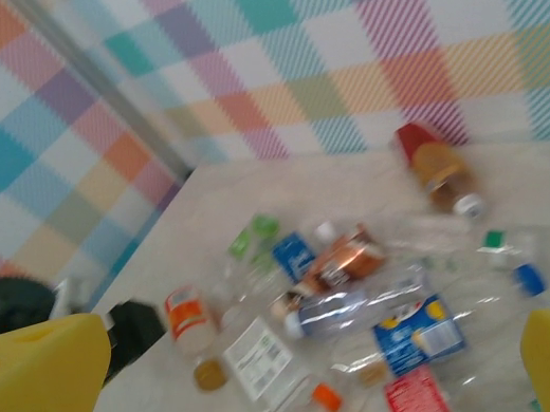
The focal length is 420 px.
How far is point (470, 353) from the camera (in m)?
0.42
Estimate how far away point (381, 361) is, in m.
0.43
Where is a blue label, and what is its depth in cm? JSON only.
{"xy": [421, 334], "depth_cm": 40.1}
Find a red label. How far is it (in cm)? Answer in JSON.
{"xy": [419, 407], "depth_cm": 35.4}
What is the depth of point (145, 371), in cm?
61.8
